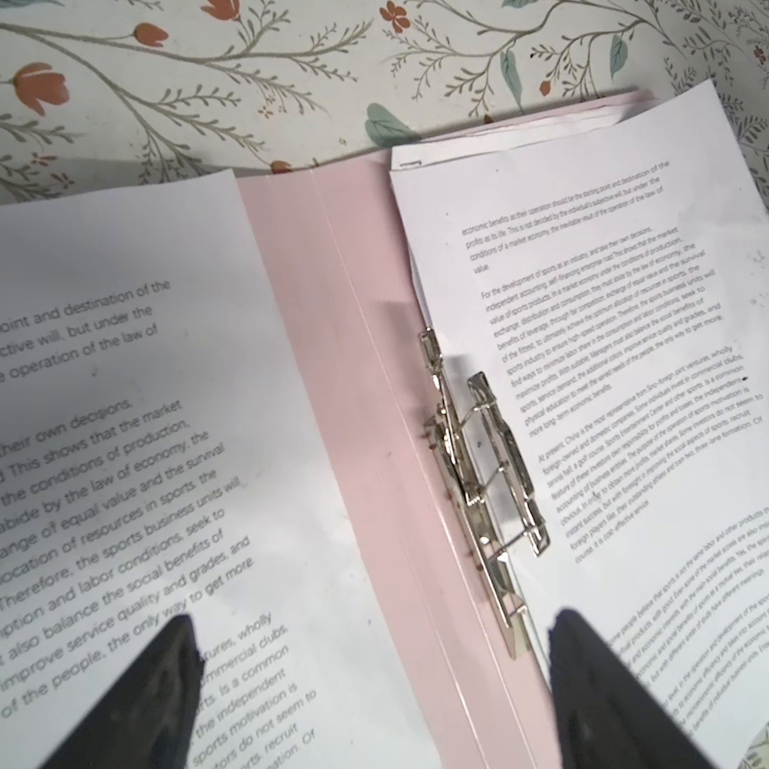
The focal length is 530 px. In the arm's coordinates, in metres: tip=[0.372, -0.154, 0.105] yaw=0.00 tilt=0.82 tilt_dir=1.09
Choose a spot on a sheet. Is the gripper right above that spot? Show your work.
Sheet: pixel (608, 278)
Spot straight below the gripper: (250, 575)
Gap right in the picture ~ 0.172 m
Gap up in the picture ~ 0.119 m
Picture right, in the arm's axes = (cos(yaw), sin(yaw)) = (cos(0.00), sin(0.00)) = (1.000, 0.000)
Picture up, in the arm's axes = (-sin(yaw), cos(yaw)) = (0.000, 1.000)
Move = gap right * picture right + gap up * picture up = 0.172 * (1.000, 0.000) + 0.119 * (0.000, 1.000) = (0.172, 0.119) m
Goal = tip + move = (0.372, -0.154) + (0.172, 0.119) = (0.544, -0.035) m
Distance to move = sqrt(0.172**2 + 0.119**2) = 0.209 m
Lined up (within 0.02 m)? 0.209 >= 0.02, so no
